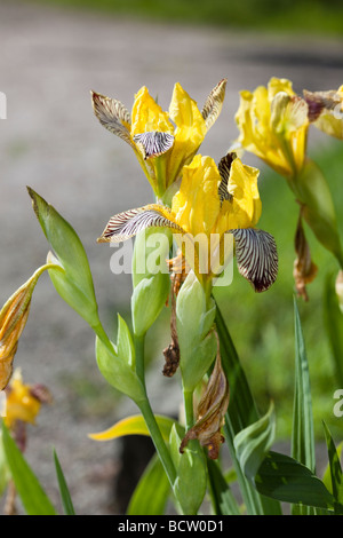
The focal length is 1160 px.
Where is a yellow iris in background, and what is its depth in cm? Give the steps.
Position in the image: (161, 131)
Endpoints: (104, 126), (208, 129)
Apparent size = sqrt((208 - 104)**2 + (129 - 126)**2) = 104 px
Physical size ~ 3.7 cm
Distance from the camera = focal length * physical size / apparent size = 1160 * 3.7 / 104 = 41.3 cm
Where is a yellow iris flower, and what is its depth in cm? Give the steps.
Position in the image: (210, 220)
Endpoints: (114, 215), (272, 238)
Apparent size = sqrt((272 - 114)**2 + (238 - 215)**2) = 160 px
Physical size ~ 5.4 cm
Distance from the camera = focal length * physical size / apparent size = 1160 * 5.4 / 160 = 39.1 cm
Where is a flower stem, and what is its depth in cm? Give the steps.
Position in the image: (151, 416)
Endpoints: (135, 335), (172, 487)
Apparent size = sqrt((172 - 135)**2 + (487 - 335)**2) = 156 px
Physical size ~ 5.5 cm
Distance from the camera = focal length * physical size / apparent size = 1160 * 5.5 / 156 = 40.9 cm
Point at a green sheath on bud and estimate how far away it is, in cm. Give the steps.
Position in the image: (68, 261)
Endpoints: (29, 188), (94, 326)
Apparent size = sqrt((94 - 29)**2 + (326 - 188)**2) = 153 px
Physical size ~ 5.4 cm
Distance from the camera = focal length * physical size / apparent size = 1160 * 5.4 / 153 = 40.9 cm
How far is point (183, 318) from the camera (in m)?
0.402
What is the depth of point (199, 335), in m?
0.402
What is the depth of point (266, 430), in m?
0.407
